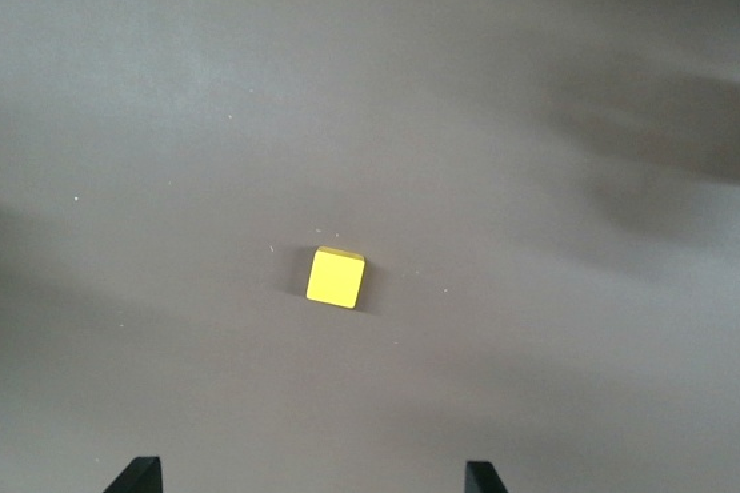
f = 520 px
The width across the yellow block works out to 5.0 centimetres.
